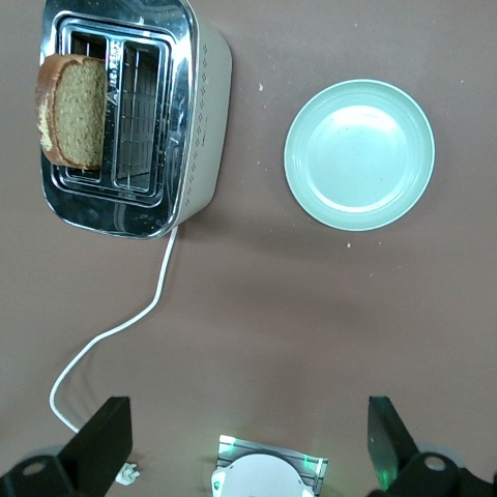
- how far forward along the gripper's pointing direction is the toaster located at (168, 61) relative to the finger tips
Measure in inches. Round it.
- Roughly 9 inches ahead of the tips.
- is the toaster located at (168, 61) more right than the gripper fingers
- Nope.
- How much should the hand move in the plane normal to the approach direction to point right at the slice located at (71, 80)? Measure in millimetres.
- Aligning the claw with the slice located at (71, 80) in the gripper's frame takes 176 millimetres left and 201 millimetres up.
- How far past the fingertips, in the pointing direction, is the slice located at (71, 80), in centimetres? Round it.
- The slice located at (71, 80) is 22 centimetres ahead.
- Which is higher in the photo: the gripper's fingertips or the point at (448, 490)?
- The gripper's fingertips are higher in the photo.
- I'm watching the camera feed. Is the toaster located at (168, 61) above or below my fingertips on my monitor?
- In the image, the toaster located at (168, 61) is above the fingertips.
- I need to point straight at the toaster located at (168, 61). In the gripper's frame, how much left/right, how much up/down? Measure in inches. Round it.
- To center the toaster located at (168, 61) on the tool axis, the gripper moves 4 inches left and 9 inches up.
